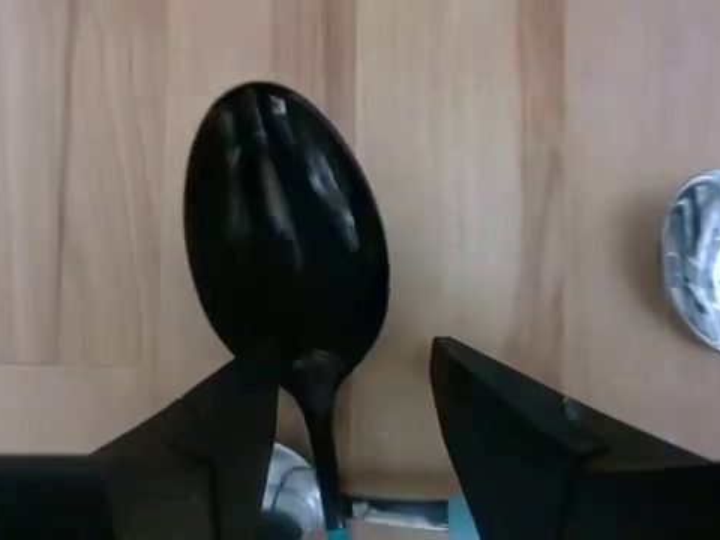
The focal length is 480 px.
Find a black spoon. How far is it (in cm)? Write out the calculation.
Location: (281, 225)
Endpoints: (218, 333), (389, 271)
Size in pixels = √((389 - 218)² + (333 - 271)²) = 182 px
Actual size ≈ 4.0 cm
Depth = focal length · actual size / size in pixels = 480 · 4.0 / 182 = 10.5 cm
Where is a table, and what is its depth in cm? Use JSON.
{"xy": [3, 179], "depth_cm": 12.3}
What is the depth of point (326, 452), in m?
0.104
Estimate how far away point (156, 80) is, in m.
0.119
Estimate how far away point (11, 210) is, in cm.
12.3
